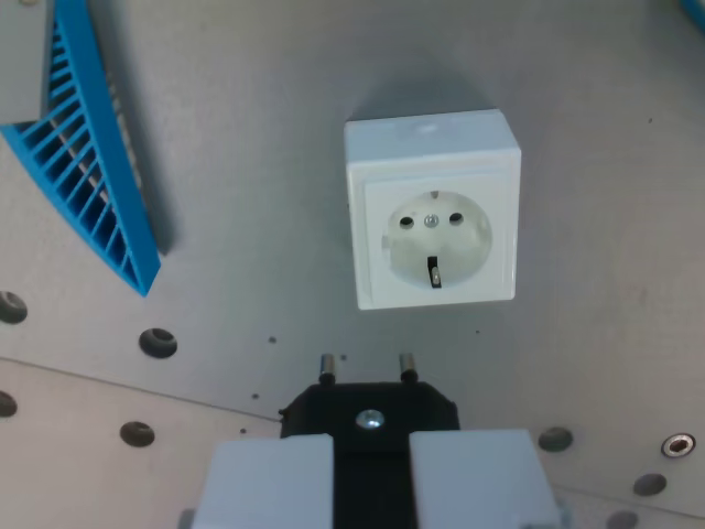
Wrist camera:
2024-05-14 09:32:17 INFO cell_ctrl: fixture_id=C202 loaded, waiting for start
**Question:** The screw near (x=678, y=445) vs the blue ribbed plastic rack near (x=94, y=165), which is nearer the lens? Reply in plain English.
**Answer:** The blue ribbed plastic rack is the nearer one.

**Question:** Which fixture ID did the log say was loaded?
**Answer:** The log says fixture C202 was loaded.

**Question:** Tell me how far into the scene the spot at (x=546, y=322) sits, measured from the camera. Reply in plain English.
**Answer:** I'd say 319 mm.

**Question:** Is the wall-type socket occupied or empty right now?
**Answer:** Empty, nothing plugged in

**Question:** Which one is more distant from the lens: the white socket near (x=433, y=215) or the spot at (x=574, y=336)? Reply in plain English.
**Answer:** The spot at (x=574, y=336).

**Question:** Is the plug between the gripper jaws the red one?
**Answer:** No, the plug between the jaws is black.

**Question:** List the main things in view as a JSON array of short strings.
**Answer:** ["power socket", "plug", "gripper jaws", "blue slatted plastic part", "metal table with holes"]

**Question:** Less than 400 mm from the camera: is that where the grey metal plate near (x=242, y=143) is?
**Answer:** yes

